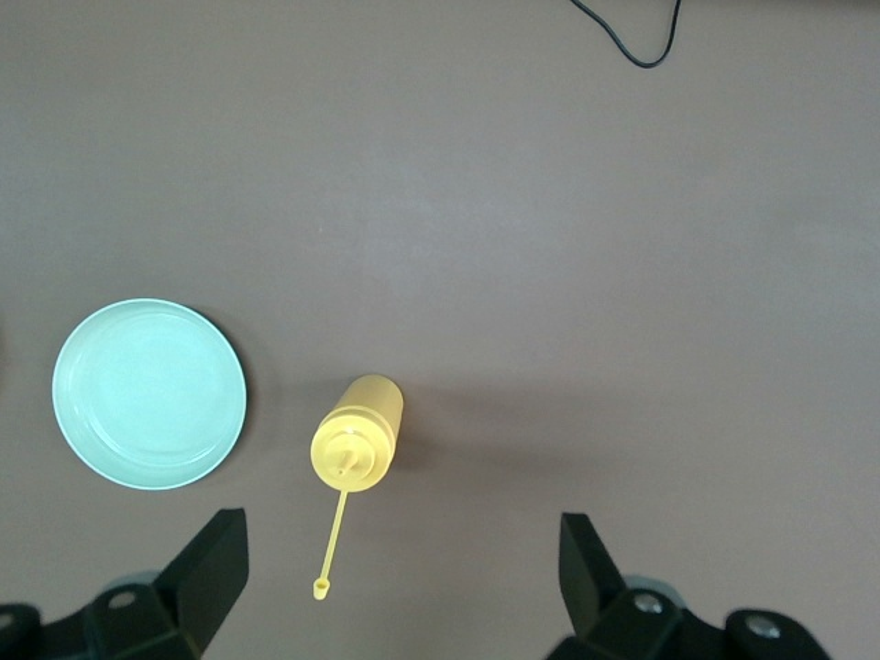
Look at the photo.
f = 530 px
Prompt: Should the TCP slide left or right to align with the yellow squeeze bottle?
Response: Left.

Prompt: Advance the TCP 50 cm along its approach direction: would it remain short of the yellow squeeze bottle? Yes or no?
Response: No.

